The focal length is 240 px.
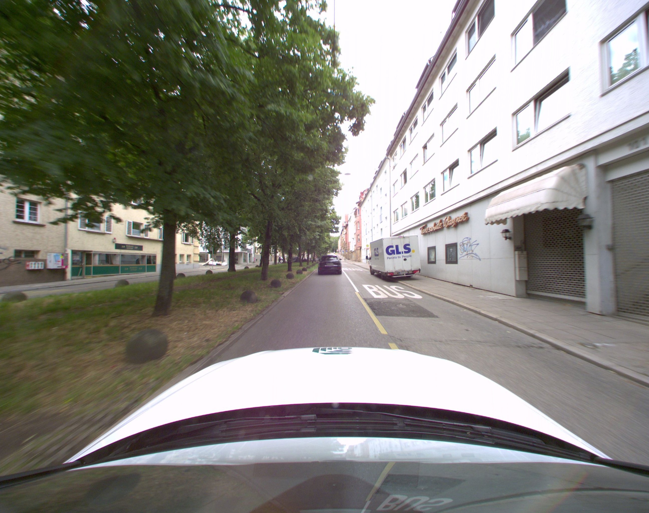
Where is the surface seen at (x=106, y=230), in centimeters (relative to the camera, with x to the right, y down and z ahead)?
(-1821, -200, 1984)

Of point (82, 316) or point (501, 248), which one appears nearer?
point (82, 316)

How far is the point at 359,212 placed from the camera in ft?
193

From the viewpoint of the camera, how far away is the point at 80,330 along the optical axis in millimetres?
4257

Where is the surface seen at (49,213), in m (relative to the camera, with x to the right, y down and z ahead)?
(-18.33, -2.66, 15.92)

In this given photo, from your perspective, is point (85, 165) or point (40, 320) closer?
point (85, 165)

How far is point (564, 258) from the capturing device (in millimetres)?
7115

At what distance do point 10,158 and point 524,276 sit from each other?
39.4 feet

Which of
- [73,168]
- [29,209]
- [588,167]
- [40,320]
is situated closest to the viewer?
[73,168]

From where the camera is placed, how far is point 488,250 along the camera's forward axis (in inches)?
394

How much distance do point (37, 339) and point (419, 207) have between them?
18233 millimetres

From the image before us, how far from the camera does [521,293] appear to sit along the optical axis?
851 cm

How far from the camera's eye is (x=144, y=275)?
22887 mm

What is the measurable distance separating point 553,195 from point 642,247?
7.65 ft

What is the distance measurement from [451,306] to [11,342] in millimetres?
9400

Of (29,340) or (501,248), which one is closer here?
(29,340)

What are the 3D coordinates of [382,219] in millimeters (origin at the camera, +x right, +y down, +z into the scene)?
(7073, -4670, 32349)

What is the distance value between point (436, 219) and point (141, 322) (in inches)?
585

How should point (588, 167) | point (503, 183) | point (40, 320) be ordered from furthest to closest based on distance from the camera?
1. point (503, 183)
2. point (588, 167)
3. point (40, 320)

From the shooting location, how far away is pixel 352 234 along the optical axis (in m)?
70.1

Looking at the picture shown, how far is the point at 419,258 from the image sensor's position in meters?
15.0

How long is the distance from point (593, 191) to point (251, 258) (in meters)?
56.1

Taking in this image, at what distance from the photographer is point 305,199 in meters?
11.1
